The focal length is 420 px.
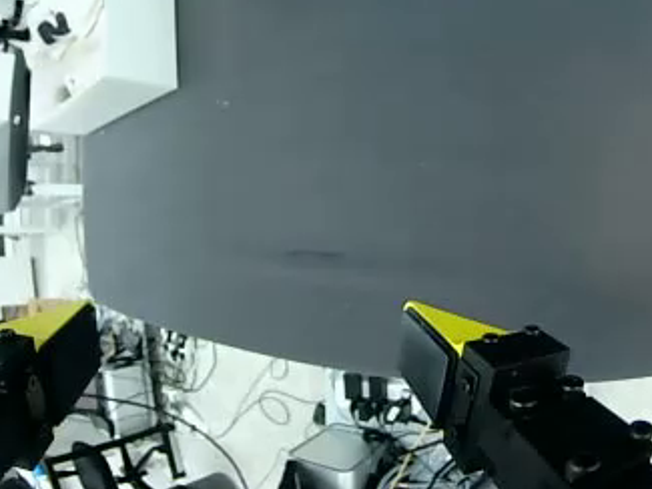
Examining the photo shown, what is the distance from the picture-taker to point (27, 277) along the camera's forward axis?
320.7cm

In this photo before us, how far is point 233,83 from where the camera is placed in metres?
0.55

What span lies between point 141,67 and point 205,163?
0.603 feet

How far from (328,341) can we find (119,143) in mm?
561

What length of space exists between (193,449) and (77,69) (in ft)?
6.42

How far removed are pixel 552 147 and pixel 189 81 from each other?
0.53 m

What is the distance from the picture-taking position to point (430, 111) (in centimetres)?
40.1

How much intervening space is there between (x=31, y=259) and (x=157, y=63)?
367.2 cm

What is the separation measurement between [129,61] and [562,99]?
57.3 cm

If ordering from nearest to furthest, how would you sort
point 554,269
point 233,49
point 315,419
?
point 554,269 < point 233,49 < point 315,419

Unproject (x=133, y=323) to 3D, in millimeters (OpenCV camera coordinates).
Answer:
(-959, 439, 1999)

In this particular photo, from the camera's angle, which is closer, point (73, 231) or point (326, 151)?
point (326, 151)

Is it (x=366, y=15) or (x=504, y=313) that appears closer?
(x=504, y=313)

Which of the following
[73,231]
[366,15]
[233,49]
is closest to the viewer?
[366,15]

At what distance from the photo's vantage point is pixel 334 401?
1.30 meters

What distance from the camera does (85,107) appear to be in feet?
2.08

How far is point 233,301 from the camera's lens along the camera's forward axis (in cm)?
58.7

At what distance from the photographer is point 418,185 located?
420 mm

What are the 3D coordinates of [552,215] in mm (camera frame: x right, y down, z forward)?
(207, -16, 347)

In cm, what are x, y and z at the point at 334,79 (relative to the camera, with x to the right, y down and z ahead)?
(1.2, -18.7, 45.8)

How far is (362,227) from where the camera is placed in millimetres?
461

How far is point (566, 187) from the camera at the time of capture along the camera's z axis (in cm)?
33.7

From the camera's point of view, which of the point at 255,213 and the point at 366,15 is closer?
the point at 366,15
